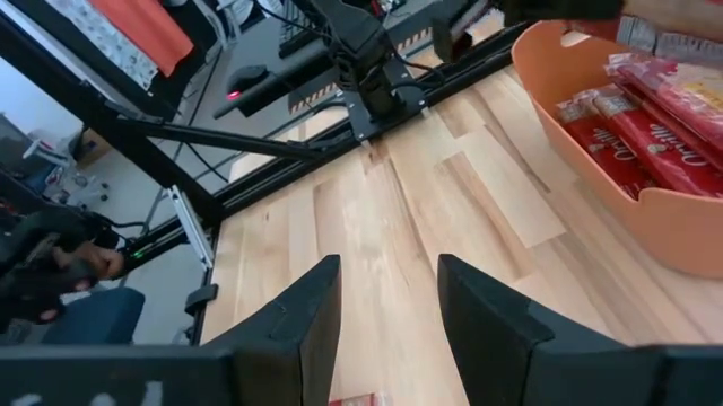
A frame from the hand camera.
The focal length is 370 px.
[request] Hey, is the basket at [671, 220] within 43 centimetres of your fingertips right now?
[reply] yes
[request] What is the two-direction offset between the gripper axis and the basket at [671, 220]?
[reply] right 18.9 centimetres; down 3.5 centimetres
